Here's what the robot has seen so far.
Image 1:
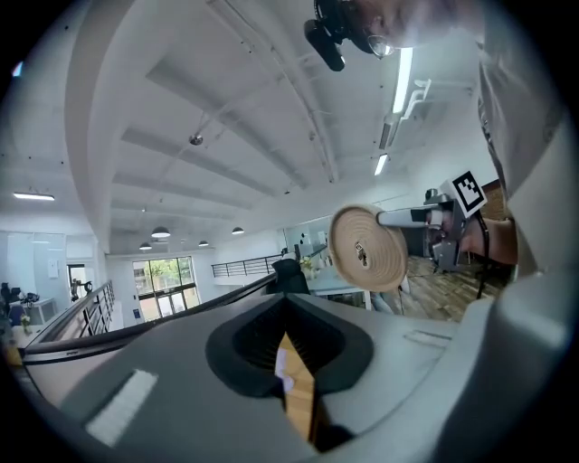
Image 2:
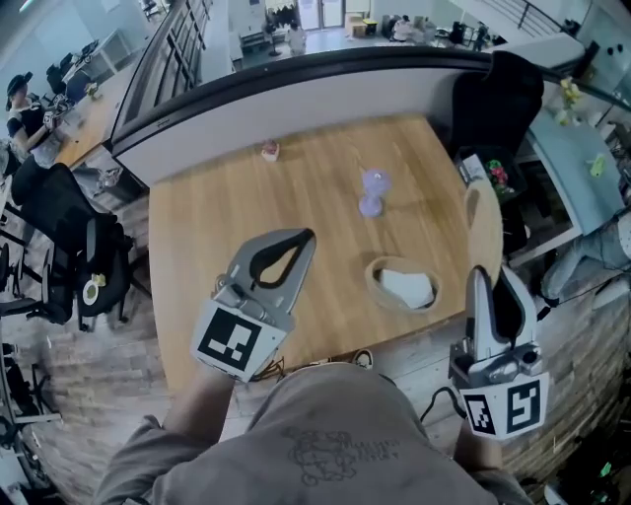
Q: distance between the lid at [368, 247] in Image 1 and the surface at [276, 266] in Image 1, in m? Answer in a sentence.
Measured point to point, the lid at [368, 247] in Image 1 and the surface at [276, 266] in Image 1 are 0.92 m apart.

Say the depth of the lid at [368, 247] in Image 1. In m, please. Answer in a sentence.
The camera depth at the lid at [368, 247] in Image 1 is 0.26 m.

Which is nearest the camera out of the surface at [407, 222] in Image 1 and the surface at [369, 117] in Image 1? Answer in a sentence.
From the camera's viewpoint, the closer of the surface at [407, 222] in Image 1 and the surface at [369, 117] in Image 1 is the surface at [407, 222] in Image 1.

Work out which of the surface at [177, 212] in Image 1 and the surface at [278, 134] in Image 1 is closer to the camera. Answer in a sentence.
The nearer to the camera, of the surface at [177, 212] in Image 1 and the surface at [278, 134] in Image 1, is the surface at [278, 134] in Image 1.

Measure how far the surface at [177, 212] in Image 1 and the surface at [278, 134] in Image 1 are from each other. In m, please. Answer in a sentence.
A straight line from the surface at [177, 212] in Image 1 to the surface at [278, 134] in Image 1 would be 4.93 m long.

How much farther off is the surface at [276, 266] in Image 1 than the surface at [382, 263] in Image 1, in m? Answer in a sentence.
Behind the surface at [382, 263] in Image 1, at a greater camera distance, sits the surface at [276, 266] in Image 1, by 0.85 m.

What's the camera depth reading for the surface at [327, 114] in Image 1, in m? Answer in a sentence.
In camera coordinates, the surface at [327, 114] in Image 1 has a depth of 2.20 m.

